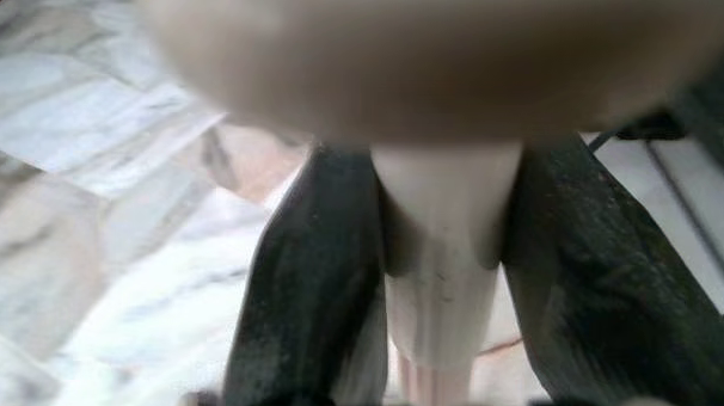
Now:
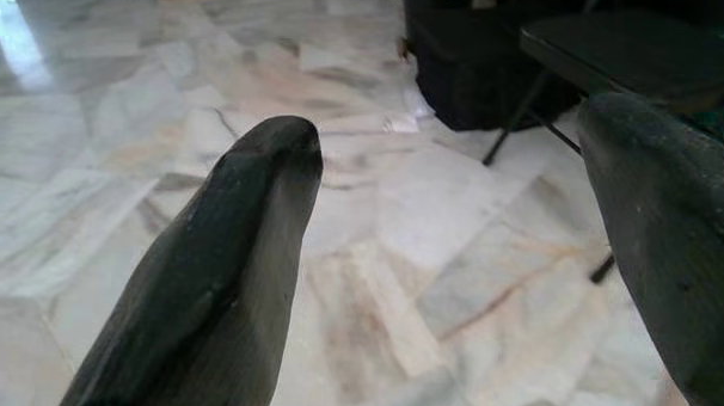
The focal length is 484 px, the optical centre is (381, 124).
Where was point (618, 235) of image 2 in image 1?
on the gripper
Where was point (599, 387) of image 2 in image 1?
out of view
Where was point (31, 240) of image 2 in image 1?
[116, 144]
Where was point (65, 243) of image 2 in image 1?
[137, 153]
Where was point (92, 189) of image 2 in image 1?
[176, 107]
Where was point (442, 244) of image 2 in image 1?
hidden
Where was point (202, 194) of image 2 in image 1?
on the gripper
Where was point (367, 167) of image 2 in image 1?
hidden
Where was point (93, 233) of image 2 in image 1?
[161, 150]
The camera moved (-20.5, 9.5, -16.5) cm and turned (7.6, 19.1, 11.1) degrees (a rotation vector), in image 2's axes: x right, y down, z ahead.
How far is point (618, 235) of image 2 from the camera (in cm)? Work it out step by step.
Same point in image 1: it moves with the camera, so can't triangulate
Depth by eye: about 8.5 cm
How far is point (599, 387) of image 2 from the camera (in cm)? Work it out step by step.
Same point in image 1: out of view, so can't triangulate
Depth by eye: about 78.1 cm
